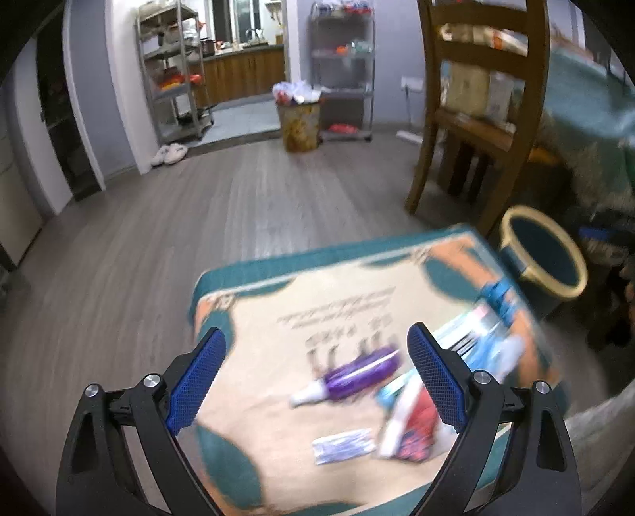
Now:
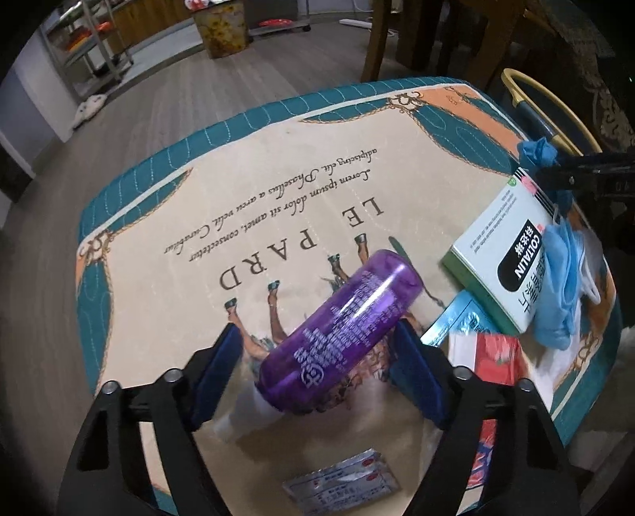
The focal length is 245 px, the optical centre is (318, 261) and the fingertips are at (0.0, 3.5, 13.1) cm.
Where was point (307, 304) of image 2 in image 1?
[347, 358]
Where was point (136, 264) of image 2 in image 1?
[255, 321]
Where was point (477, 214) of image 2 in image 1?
[439, 327]
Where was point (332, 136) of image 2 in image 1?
[373, 277]
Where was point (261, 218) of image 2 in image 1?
[331, 317]
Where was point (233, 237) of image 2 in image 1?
[316, 323]
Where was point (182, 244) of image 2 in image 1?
[287, 320]
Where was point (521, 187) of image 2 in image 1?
[475, 311]
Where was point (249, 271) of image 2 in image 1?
[321, 340]
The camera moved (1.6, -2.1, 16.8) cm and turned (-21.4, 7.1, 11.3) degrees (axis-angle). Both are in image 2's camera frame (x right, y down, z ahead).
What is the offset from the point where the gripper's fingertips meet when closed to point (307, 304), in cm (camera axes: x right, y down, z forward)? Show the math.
In image 1: (347, 358)
Lens distortion: too large to triangulate
Estimated depth ≈ 13.2 cm
Right of the camera = (x - centre x) · depth / focal length = (307 - 318) · 13.2 / 245 = -0.6 cm
Down from the camera = (y - centre y) · depth / focal length = (304 - 261) · 13.2 / 245 = 2.3 cm
From the fingertips = (right, down, depth) - fingertips = (-0.6, 2.3, 13.2) - (0.0, 3.5, 13.1) = (-0.6, -1.2, 0.1) cm
Between the fingers? maybe
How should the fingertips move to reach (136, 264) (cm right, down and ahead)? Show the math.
In image 1: (255, 321)
Lens distortion: too large to triangulate
Estimated depth ≈ 14.0 cm
Right of the camera ≈ -13.1 cm
Down from the camera ≈ 0.2 cm
From the fingertips = (right, down, depth) - fingertips = (-13.1, 0.2, 14.0) - (0.0, 3.5, 13.1) = (-13.1, -3.3, 0.9) cm
Between the fingers? no
